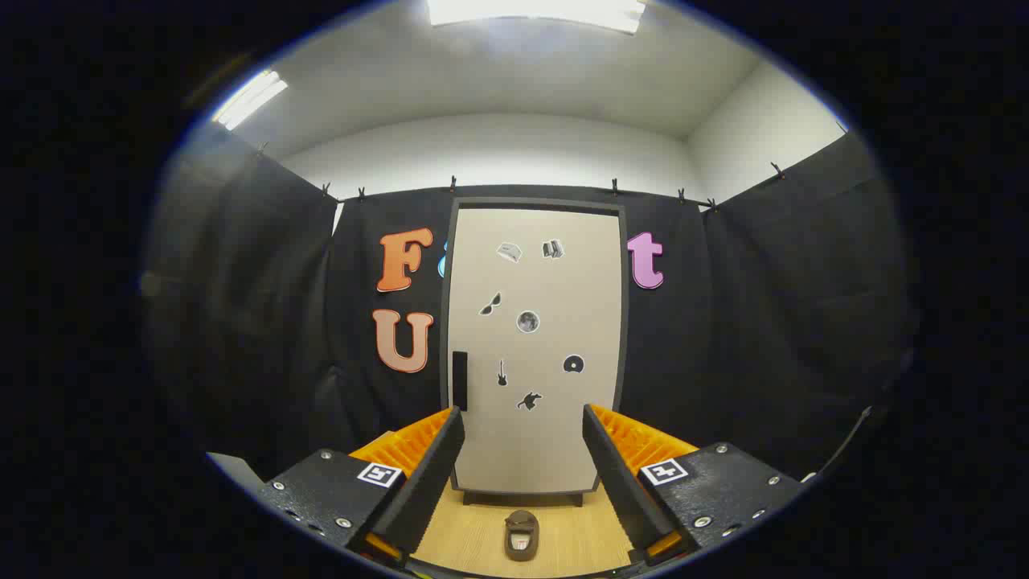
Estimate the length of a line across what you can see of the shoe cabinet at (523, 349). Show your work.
Real size ≈ 36.3 cm
Opposite edges: (447, 347), (624, 353)
Size in the image = sqrt((624 - 447)^2 + (353 - 347)^2) = 177 px
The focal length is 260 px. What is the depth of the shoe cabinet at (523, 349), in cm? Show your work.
Depth = focal length * real size / size in the image = 260 * 36.3 / 177 = 53.3 cm
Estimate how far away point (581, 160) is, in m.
1.61
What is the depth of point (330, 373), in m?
1.03
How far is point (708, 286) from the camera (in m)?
1.02
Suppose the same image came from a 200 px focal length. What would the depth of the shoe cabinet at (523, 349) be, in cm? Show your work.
Depth = focal length * real size / size in the image = 200 * 36.3 / 177 = 41.0 cm
